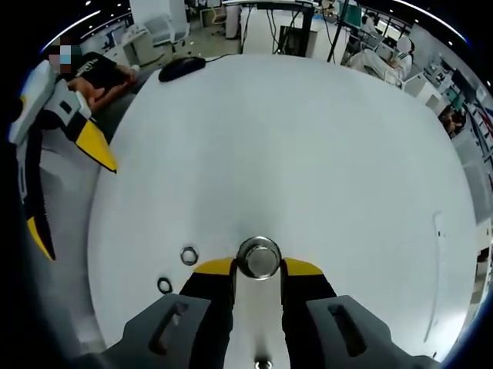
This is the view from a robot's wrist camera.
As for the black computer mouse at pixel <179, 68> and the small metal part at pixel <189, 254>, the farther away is the black computer mouse.
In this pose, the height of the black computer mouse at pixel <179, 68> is 0.034 m.
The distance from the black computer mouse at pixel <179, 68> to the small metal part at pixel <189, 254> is 0.343 m.
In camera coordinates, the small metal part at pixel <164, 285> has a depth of 0.126 m.
